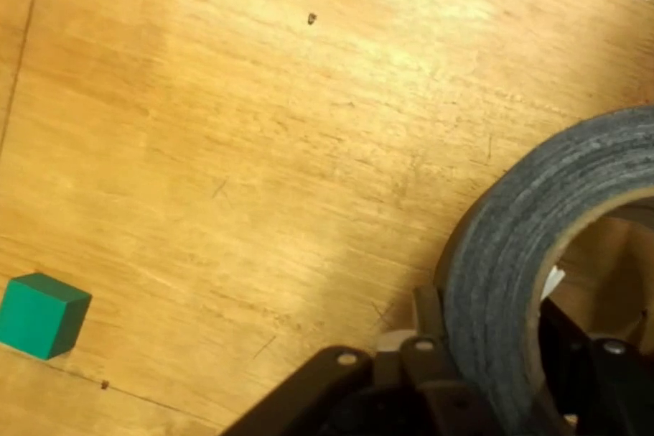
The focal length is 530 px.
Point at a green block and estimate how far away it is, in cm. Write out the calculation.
Position in the image: (39, 316)
Endpoints: (26, 352), (55, 278)
Apparent span = sqrt((55 - 26)^2 + (352 - 278)^2) = 79 px
Physical span: about 3.9 cm
Depth = focal length * physical span / apparent span = 530 * 3.9 / 79 = 26.2 cm
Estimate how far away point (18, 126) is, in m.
0.274
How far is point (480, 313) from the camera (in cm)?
13.7
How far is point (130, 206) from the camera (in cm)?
27.6
